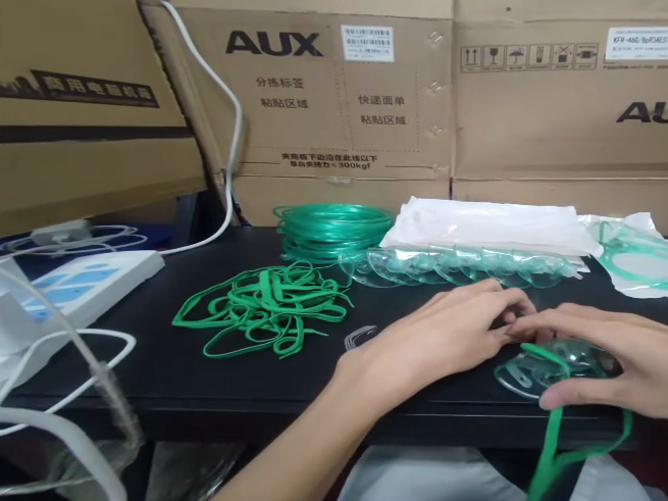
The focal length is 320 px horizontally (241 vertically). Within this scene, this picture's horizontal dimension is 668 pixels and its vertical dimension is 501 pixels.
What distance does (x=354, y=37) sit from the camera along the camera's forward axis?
1.401 feet

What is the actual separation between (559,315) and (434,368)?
0.311 feet

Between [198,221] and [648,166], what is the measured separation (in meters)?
0.728

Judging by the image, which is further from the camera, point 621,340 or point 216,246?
point 216,246

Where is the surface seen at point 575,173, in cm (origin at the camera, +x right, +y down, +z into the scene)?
(35.6, -15.8, 40.2)

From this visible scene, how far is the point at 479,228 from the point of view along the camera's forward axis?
0.406 m

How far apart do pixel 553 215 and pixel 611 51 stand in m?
0.293

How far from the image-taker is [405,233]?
0.417 m

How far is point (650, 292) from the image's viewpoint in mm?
254

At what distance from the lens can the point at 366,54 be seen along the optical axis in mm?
434

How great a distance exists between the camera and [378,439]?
14.11 inches

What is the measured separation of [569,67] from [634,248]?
0.346 meters

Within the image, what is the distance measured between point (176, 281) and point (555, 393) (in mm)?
470

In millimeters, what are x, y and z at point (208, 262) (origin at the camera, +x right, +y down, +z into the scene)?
(-171, 22, 600)

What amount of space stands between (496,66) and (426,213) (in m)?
0.283

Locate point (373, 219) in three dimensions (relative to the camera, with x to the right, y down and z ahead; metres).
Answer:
(0.058, -0.061, 0.494)

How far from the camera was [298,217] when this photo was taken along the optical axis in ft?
1.612

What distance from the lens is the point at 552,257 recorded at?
30.2cm

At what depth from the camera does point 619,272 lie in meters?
0.315
